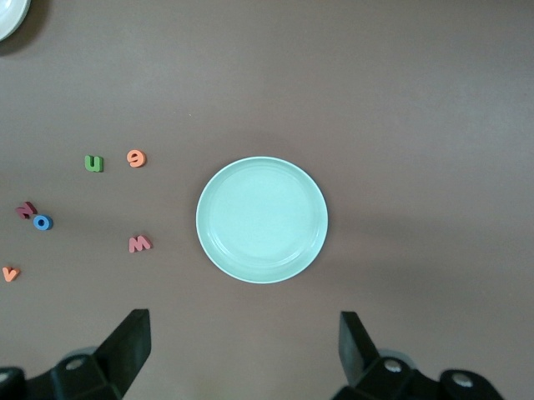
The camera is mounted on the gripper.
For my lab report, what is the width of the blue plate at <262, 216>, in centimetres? Approx. 19.8 cm.
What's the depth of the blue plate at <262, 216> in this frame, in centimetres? Approx. 50.5 cm.
